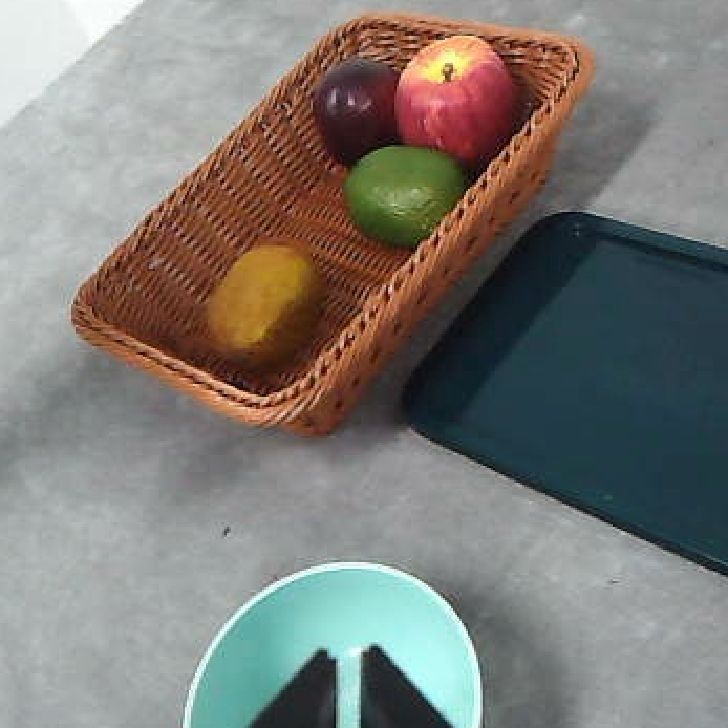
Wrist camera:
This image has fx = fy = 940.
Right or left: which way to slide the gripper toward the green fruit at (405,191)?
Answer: Pretty sure it's right.
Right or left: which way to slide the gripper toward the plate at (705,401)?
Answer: Pretty sure it's right.
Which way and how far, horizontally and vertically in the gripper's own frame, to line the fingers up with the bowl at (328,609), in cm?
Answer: Aligning the claw with the bowl at (328,609) in the gripper's frame takes 0.7 cm to the left and 13.7 cm down.
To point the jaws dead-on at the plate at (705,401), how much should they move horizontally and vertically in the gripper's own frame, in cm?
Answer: The alignment correction needed for the plate at (705,401) in gripper coordinates is 16.8 cm to the right and 6.5 cm down.
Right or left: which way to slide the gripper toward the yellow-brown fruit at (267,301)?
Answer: Pretty sure it's left.
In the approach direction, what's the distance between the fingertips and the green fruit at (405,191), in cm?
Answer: 42.1 cm.
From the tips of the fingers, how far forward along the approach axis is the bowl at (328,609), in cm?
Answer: The bowl at (328,609): 24.8 cm.
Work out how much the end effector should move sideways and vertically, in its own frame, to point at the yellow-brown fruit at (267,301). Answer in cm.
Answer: Move 4.1 cm to the left and 3.5 cm down.
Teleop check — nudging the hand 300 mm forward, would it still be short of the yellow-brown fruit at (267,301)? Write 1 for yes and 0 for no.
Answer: 1
